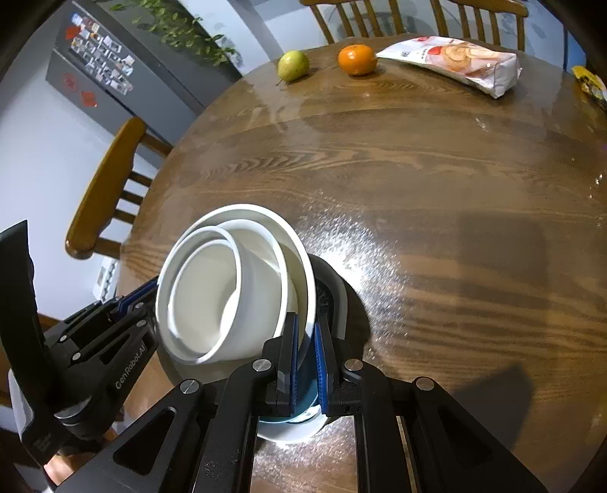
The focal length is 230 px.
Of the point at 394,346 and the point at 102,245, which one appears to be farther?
the point at 102,245

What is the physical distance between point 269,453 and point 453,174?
0.30 meters

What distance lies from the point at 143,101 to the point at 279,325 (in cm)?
140.1

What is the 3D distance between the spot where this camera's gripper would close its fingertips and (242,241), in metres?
0.06

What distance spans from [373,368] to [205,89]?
139.7 centimetres

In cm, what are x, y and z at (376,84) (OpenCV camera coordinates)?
(10.8, -25.2, 25.6)

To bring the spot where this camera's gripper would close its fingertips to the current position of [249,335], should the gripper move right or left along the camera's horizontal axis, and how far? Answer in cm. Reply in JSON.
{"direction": "left", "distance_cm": 2.8}

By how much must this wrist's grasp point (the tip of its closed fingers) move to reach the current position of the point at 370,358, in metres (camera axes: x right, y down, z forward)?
(0.050, 0.036, 0.026)

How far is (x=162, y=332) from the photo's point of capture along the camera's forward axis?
131mm

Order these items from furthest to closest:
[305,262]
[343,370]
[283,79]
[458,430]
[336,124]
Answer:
[283,79] > [336,124] > [305,262] > [343,370] > [458,430]

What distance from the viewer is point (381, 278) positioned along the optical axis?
0.17 metres

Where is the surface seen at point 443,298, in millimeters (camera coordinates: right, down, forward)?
(104, 28, 147)

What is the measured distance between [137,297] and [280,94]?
1.277 feet

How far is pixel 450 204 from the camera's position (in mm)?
166

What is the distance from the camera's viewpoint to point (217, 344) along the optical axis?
0.11 metres

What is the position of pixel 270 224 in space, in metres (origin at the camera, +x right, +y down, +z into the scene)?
(-0.019, -0.022, 0.143)

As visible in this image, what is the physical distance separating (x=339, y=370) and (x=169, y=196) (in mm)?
417

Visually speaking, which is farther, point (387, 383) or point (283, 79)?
point (283, 79)

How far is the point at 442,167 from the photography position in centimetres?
17.9

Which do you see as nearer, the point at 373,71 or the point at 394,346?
the point at 394,346

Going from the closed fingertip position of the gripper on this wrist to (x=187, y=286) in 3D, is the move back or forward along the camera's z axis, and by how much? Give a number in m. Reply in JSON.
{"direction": "forward", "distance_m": 0.027}

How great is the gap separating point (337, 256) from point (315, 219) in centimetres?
4.5

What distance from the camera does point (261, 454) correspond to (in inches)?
6.06

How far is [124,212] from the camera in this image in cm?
45.9

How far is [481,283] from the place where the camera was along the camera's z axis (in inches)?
5.38

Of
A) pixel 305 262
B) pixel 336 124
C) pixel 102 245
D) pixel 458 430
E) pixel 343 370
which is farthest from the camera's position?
pixel 102 245

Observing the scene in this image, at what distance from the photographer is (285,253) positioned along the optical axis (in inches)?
5.40
